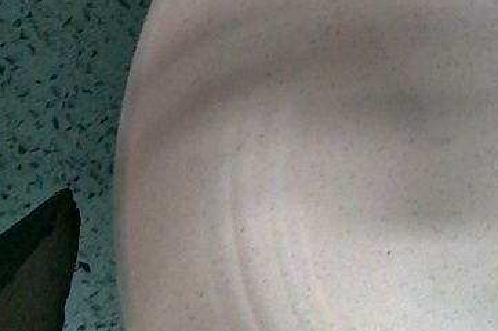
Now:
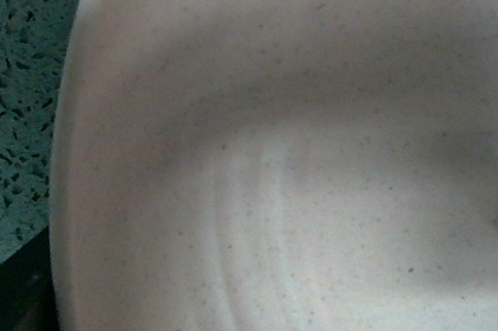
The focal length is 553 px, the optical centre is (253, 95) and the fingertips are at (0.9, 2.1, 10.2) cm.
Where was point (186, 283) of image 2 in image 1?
[207, 252]
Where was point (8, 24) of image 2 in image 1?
[78, 59]
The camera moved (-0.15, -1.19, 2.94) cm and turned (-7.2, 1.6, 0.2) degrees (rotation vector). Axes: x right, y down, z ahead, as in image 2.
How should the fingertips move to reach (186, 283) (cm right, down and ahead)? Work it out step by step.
Same point in image 1: (207, 252)
Lens distortion: small
With the camera's turn undone = (207, 252) rotated by (7.2, -1.6, -0.2) degrees = (193, 180)
Disparity in y = 180 - 283 = -103 px
Pixels from centre = 180 - 95 = 85 px
Depth = (focal length · move down - pixels from centre · move ahead) / disparity = (553 · (-1.19) - 85 · 2.94) / (-103) = (-658.07 - 249.9) / (-103) = -907.97 / (-103) = 8.8 cm
Right of the camera = (x - centre x) · depth / focal length = (186 - 253) · 8.8 / 553 = -1.1 cm
Down from the camera = (y - centre y) · depth / focal length = (283 - 95) · 8.8 / 553 = 3.0 cm
Offset = (right, down, depth) - fingertips = (-1.1, 3.0, 8.8) - (0.9, 2.1, 10.2) = (-2.0, 0.9, -1.4) cm
Between the fingers? yes
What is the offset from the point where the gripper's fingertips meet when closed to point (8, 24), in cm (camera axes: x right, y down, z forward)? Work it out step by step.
Same point in image 1: (78, 59)
Lens distortion: small
With the camera's turn undone = (78, 59) rotated by (7.2, -1.6, -0.2) degrees = (58, -12)
Disparity in x = 58 - 8 = 50 px
Pixels from centre = 58 - 253 = -195 px
Depth = (focal length · move right - pixels from centre · move ahead) / disparity = (553 · (-0.15) - (-195) · 2.94) / 50 = (-82.95 - (-573.3)) / 50 = 490.35 / 50 = 9.8 cm
Right of the camera = (x - centre x) · depth / focal length = (8 - 253) · 9.8 / 553 = -4.3 cm
Down from the camera = (y - centre y) · depth / focal length = (24 - 95) · 9.8 / 553 = -1.3 cm
Offset = (right, down, depth) - fingertips = (-4.3, -1.3, 9.8) - (0.9, 2.1, 10.2) = (-5.2, -3.4, -0.4) cm
Between the fingers? no
